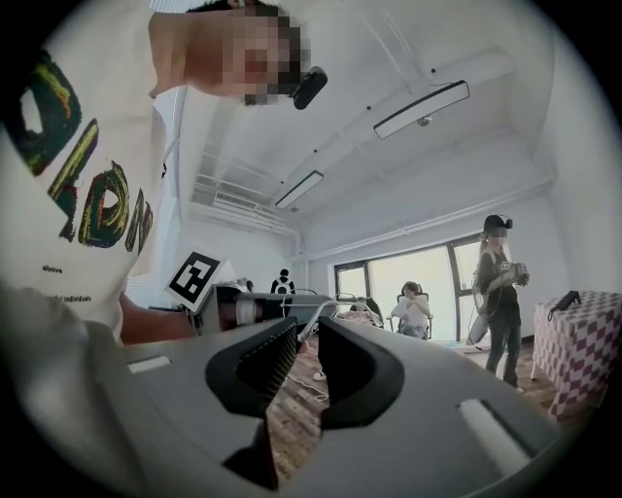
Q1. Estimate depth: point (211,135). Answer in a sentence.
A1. The camera is separated from point (211,135) by 5.7 feet.

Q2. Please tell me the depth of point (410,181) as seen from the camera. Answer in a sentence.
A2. Point (410,181) is at a depth of 7.8 feet.

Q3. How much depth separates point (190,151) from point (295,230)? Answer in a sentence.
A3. Point (295,230) sits deeper in the scene than point (190,151), by 9.5 feet.

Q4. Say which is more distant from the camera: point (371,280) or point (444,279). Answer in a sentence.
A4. Of point (371,280) and point (444,279), the one sitting further away is point (371,280).

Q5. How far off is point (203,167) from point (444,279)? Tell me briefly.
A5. Straight-line distance, point (444,279) to point (203,167): 16.3 feet.

